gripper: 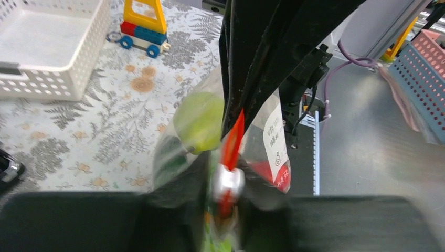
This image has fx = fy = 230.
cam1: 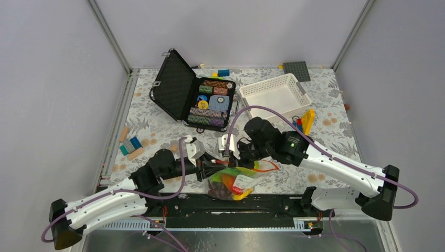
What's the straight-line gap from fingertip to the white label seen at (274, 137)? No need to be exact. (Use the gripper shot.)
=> Roughly 3 inches.
